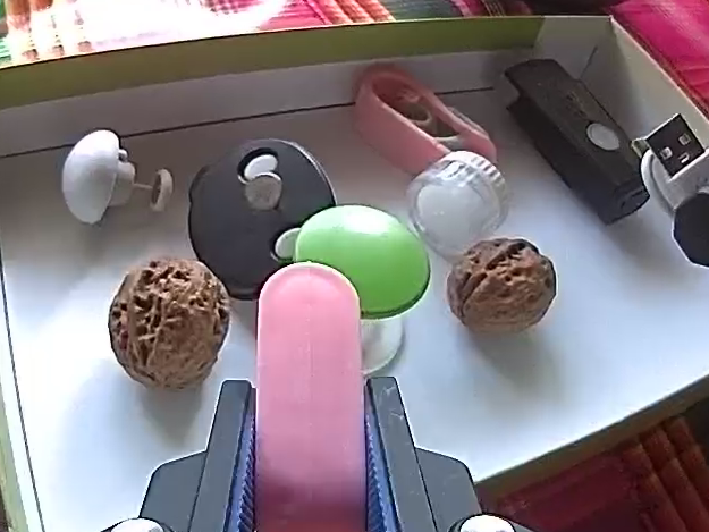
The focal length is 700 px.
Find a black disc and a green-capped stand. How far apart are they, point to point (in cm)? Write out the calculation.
Black disc: at (250, 201), depth ≈ 18.7 cm
Green-capped stand: at (363, 254), depth ≈ 16.5 cm
Difference across the image ≈ 3.1 cm
Depth difference = 18.7 - 16.5 = 2.2 cm
Straight-line distance = √(difference across the image² + depth difference²) = √(3.1² + 2.2²) = 3.8 cm
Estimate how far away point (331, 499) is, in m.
0.103
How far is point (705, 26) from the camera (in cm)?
36.0
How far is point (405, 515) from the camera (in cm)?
8.2
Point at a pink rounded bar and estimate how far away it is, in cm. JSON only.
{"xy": [306, 394], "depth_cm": 11.0}
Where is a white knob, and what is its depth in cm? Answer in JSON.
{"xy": [96, 178], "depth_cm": 18.2}
